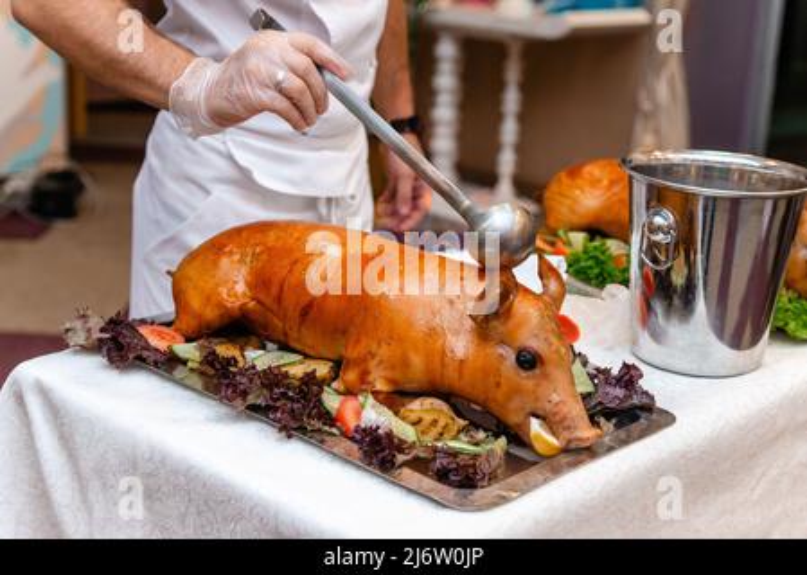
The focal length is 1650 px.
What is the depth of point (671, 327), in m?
1.799
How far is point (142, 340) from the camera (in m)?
1.731
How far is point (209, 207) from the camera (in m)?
2.154
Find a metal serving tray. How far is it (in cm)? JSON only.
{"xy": [452, 496], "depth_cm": 147.2}
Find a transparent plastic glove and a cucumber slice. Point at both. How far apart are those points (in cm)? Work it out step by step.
Transparent plastic glove: pixel (256, 83), depth ≈ 172.9 cm
Cucumber slice: pixel (385, 419), depth ≈ 158.4 cm
Offset in the image plane ≈ 36.8 cm
Depth offset = 172.9 − 158.4 = 14.5 cm
Straight-line distance = √(offset in the image plane² + depth offset²) = √(36.8² + 14.5²) = 39.6 cm
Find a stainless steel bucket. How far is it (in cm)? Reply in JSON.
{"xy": [709, 256], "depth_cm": 173.8}
